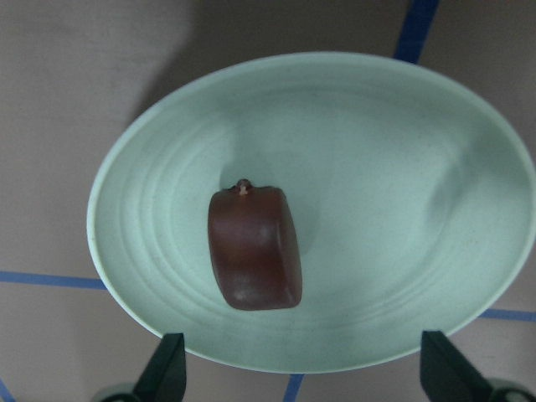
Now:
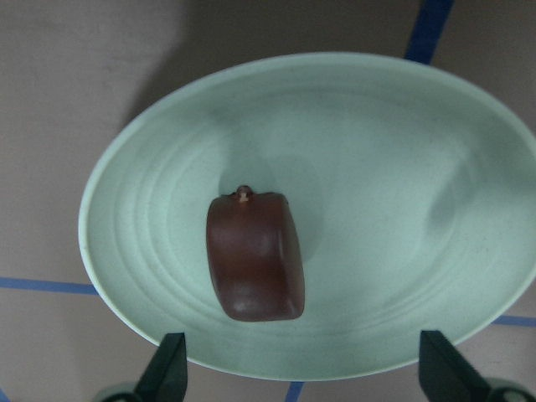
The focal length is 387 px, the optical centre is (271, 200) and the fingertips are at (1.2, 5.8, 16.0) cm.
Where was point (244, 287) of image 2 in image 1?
[243, 277]
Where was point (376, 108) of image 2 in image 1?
[368, 105]
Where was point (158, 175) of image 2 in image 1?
[162, 170]
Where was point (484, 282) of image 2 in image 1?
[473, 274]
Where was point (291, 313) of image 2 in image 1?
[289, 301]
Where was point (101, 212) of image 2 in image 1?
[108, 205]
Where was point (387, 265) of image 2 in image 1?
[381, 259]
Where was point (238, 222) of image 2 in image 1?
[238, 215]
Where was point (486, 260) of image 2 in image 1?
[475, 252]
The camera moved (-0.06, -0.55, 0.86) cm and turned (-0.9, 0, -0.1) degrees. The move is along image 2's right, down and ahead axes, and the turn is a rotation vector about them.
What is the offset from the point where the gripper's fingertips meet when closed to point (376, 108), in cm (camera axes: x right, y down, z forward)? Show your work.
In image 1: (368, 105)
Lens distortion: small
Corrected for the turn = (368, 105) rotated by (0.9, 0, 0.1) degrees = (369, 99)
Parallax in y = 99 − 108 = -9 px, too small to triangulate
Depth by eye ≈ 14.2 cm
Right of the camera = (x − centre x) × depth / focal length = (376 − 271) × 14.2 / 387 = 3.9 cm
Down from the camera = (y − centre y) × depth / focal length = (108 − 200) × 14.2 / 387 = -3.4 cm
Offset = (right, down, depth) − fingertips = (3.9, -3.4, 14.2) − (1.2, 5.8, 16.0) = (2.7, -9.2, -1.8) cm
Is that point where the fingertips would close? no
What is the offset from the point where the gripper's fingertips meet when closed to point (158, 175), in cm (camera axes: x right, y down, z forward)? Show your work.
In image 1: (162, 170)
Lens distortion: small
Corrected for the turn = (162, 170) rotated by (0.9, 0, 0.1) degrees = (162, 164)
Parallax in y = 164 − 175 = -11 px
Pixels from centre = 164 − 200 = -36 px
Depth = (focal length × move down − pixels from centre × move ahead) / parallax = (387 × (-0.55) − (-36) × 0.86) / (-11) = (-212.85 − (-30.96)) / (-11) = -181.89 / (-11) = 16.5 cm
Right of the camera = (x − centre x) × depth / focal length = (158 − 271) × 16.5 / 387 = -4.8 cm
Down from the camera = (y − centre y) × depth / focal length = (175 − 200) × 16.5 / 387 = -1.1 cm
Offset = (right, down, depth) − fingertips = (-4.8, -1.1, 16.5) − (1.2, 5.8, 16.0) = (-6.0, -6.9, 0.5) cm
Is that point where the fingertips would close? no
